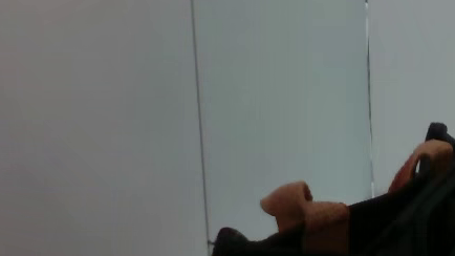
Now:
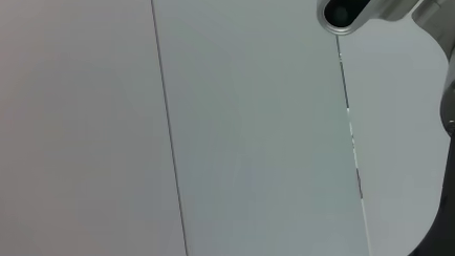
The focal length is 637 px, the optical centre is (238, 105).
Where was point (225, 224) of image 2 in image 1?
[237, 91]
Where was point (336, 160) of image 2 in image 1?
[348, 42]
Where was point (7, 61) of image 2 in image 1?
out of view
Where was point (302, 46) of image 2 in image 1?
out of view
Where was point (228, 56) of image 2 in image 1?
out of view
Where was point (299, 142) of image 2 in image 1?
[315, 19]
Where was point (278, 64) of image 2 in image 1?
out of view
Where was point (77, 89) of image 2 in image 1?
out of view
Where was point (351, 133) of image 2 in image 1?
[367, 17]
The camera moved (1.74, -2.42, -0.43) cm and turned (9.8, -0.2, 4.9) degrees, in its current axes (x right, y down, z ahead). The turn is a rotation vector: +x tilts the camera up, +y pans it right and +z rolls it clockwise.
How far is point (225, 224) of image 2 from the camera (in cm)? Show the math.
Match in image 1: (237, 91)
Lens distortion: small
Without the rotation = (237, 91) rotated by (-9.8, 0.2, -4.9) degrees = (243, 201)
Disparity in y = 201 - 224 = -23 px
Pixels from centre = 201 - 105 = 96 px
Depth = (focal length * move down - pixels from centre * move ahead) / disparity = (637 * (-2.42) - 96 * (-0.43)) / (-23) = (-1541.54 - (-41.28)) / (-23) = -1500.26 / (-23) = 65.2 cm
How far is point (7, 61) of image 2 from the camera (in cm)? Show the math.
Match in image 1: out of view, so can't triangulate
Depth ≈ 47.4 cm
